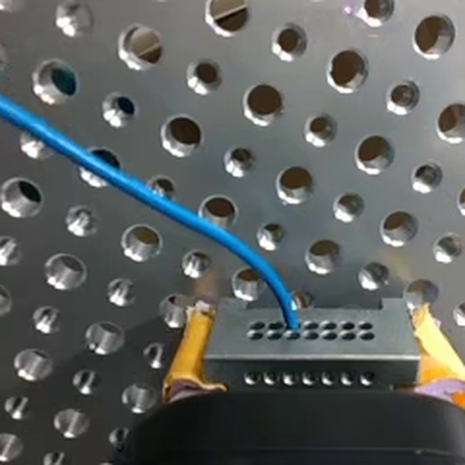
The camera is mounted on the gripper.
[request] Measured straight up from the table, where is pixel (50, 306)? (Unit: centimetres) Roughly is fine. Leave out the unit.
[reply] 0
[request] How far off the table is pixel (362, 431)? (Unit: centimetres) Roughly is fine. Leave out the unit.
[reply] 7
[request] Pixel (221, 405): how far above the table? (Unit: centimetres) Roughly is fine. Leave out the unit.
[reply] 7
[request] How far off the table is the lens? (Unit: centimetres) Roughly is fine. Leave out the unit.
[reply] 13
